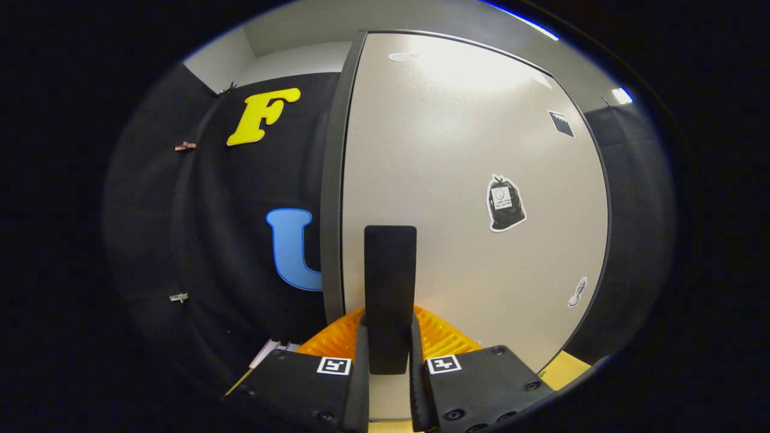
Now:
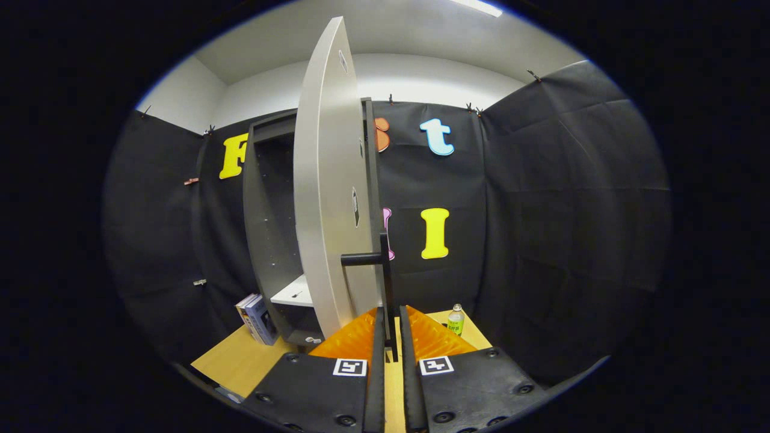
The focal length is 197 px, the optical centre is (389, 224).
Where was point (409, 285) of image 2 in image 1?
hidden
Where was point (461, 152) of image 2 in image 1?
hidden
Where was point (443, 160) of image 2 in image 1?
hidden
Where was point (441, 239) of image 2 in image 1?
hidden
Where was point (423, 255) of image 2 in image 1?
hidden
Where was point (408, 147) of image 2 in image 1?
hidden
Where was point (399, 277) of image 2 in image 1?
hidden
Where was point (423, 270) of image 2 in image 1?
hidden
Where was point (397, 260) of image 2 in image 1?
hidden
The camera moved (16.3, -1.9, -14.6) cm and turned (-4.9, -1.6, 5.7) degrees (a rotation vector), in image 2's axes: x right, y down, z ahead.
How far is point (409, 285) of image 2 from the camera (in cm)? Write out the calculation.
Same point in image 1: hidden, so can't triangulate
Depth ≈ 49.2 cm
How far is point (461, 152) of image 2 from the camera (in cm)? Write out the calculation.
Same point in image 1: hidden, so can't triangulate
Depth ≈ 45.8 cm
